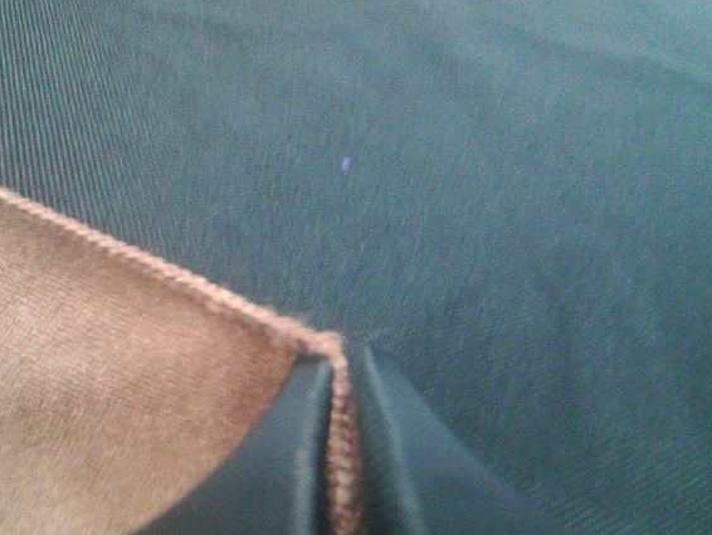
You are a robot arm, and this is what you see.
Depth check: is point [559, 113] in front of point [656, 14] from the camera's point of view? Return a boolean.
=> True
Please report the distance between the lens and point [375, 254]. Measure in mm. A rough figure will do.
=> About 206 mm
So how much further back is point [639, 150] than point [632, 423], then (mm)? A rough figure will do.
=> About 100 mm
What is the depth value of point [496, 266] (mm)? A rough figure will do.
=> About 219 mm
Camera distance of point [170, 38] (mm)? A rough figure will do.
=> About 249 mm
Find the real distance, not the image one, between point [170, 38] and point [375, 254]. Measure in mm. A rough figure will do.
=> About 128 mm
